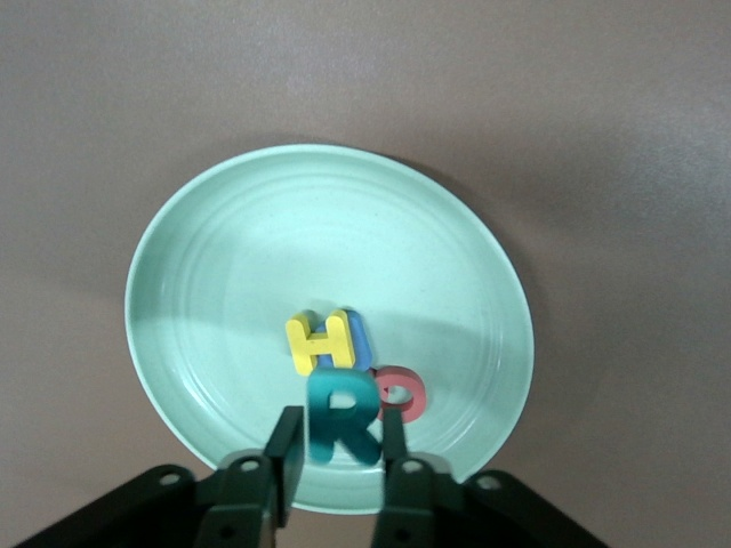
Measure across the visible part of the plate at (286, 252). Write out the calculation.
Physical span ≈ 19.1 cm
Edges: (125, 299), (530, 319)
Apparent span = √((530 − 125)² + (319 − 299)²) = 405 px
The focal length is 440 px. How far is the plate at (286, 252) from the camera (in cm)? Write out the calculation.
Distance from the camera = focal length × physical span ÷ apparent span = 440 × 19.1 ÷ 405 = 20.8 cm
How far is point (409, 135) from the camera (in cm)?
19.8
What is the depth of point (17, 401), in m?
0.286
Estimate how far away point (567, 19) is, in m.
0.175
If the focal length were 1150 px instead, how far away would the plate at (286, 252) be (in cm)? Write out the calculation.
Distance from the camera = focal length × physical span ÷ apparent span = 1150 × 19.1 ÷ 405 = 54.2 cm
